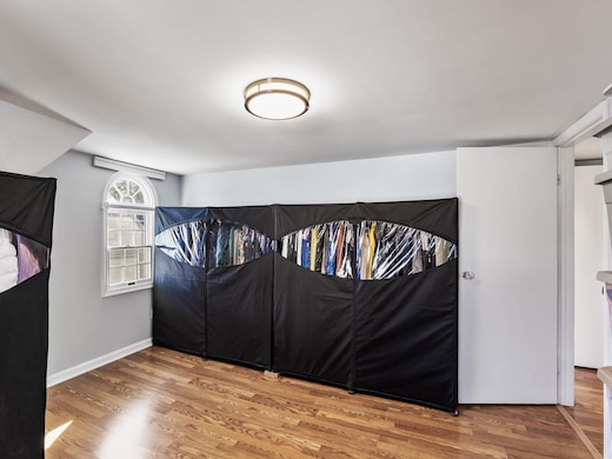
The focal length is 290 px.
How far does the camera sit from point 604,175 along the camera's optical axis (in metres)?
0.91

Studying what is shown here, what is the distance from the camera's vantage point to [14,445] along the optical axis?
3.36ft

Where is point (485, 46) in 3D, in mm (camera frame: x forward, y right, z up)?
(1345, 766, 792)

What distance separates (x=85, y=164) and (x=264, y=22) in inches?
107

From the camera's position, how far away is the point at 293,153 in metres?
3.00

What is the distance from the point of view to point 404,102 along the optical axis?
1883 mm

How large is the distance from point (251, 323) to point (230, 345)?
15.1 inches

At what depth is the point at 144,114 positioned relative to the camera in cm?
193

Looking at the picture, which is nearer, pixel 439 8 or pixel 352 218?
pixel 439 8

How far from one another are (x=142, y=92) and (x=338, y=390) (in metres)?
2.85

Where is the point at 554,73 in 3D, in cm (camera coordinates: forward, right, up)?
(159, 124, 78)

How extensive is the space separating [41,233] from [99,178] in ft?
7.18

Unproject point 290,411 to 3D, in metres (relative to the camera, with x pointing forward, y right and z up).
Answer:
(2.33, -0.14, -1.48)

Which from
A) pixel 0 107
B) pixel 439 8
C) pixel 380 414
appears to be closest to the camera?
pixel 439 8

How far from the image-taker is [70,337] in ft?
8.72

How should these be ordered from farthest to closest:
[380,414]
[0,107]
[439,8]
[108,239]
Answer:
[108,239]
[380,414]
[0,107]
[439,8]

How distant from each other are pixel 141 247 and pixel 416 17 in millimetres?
3631

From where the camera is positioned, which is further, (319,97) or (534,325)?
(534,325)

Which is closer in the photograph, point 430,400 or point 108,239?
point 430,400

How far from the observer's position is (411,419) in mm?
2318

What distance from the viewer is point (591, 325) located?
3274 mm

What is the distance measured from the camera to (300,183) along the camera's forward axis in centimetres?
347

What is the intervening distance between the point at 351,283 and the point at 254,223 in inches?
47.8
